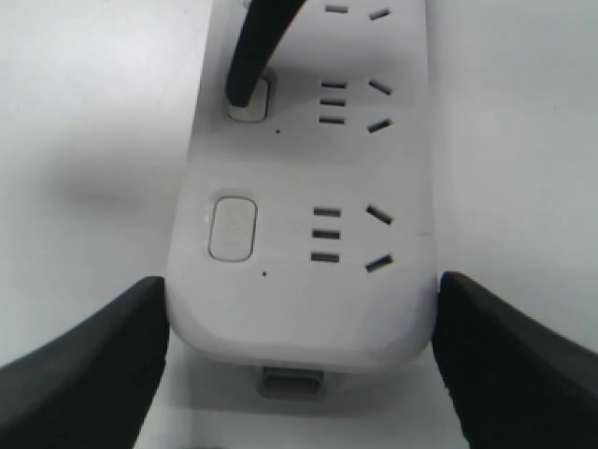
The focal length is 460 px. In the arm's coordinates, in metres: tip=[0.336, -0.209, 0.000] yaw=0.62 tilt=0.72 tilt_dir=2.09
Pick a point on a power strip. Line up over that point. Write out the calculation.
Power strip: pixel (302, 261)
Spot straight below the gripper: (303, 326)
Gap right in the picture ≈ -0.002 m
Gap up in the picture ≈ 0.013 m
Picture right, in the arm's axes = (cos(yaw), sin(yaw)) = (cos(0.62), sin(0.62)) = (0.814, 0.581)
Picture up, in the arm's axes = (-sin(yaw), cos(yaw)) = (-0.581, 0.814)
Move = gap right × picture right + gap up × picture up = -0.002 × (0.814, 0.581) + 0.013 × (-0.581, 0.814) = (-0.009, 0.009) m
New position = tip + move = (0.336, -0.209) + (-0.009, 0.009) = (0.327, -0.200) m
Length of the move = √((-0.009)² + 0.009²) = 0.013 m
Lined up to begin with (within 0.02 m)? 0.013 < 0.02, so yes
